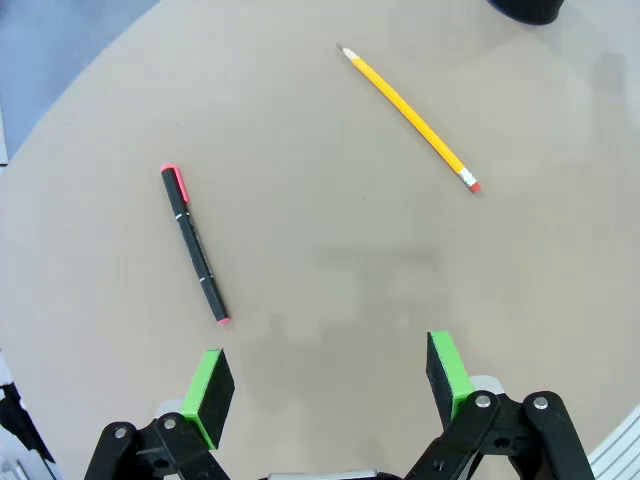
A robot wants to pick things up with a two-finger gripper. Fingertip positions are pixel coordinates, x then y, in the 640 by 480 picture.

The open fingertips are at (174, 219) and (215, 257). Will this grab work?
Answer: No

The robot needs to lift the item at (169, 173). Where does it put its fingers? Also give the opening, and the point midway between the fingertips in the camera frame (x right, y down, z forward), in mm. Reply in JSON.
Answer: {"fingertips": [[178, 246], [210, 227]], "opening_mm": 31, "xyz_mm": [-98, -8, 268]}

